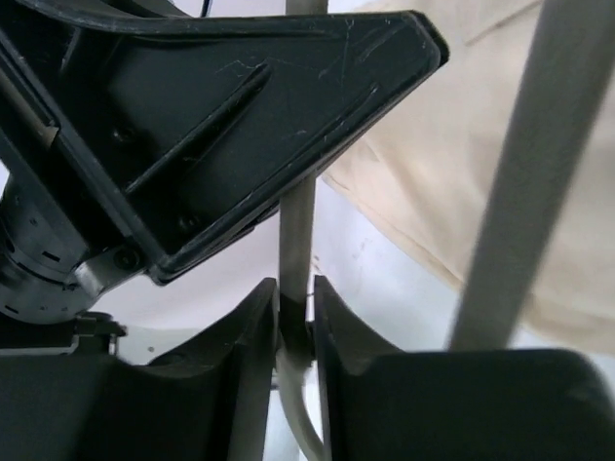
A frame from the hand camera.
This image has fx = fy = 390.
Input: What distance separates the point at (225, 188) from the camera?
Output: 108 mm.
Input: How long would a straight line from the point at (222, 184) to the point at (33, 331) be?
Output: 160 mm.
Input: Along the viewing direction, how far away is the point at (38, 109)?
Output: 106 mm.
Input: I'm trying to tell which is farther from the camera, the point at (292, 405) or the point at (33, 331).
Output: The point at (33, 331).
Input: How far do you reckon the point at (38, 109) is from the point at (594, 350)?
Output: 269 mm.
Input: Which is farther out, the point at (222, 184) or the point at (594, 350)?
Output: The point at (594, 350).
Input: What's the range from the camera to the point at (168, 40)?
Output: 100 mm.
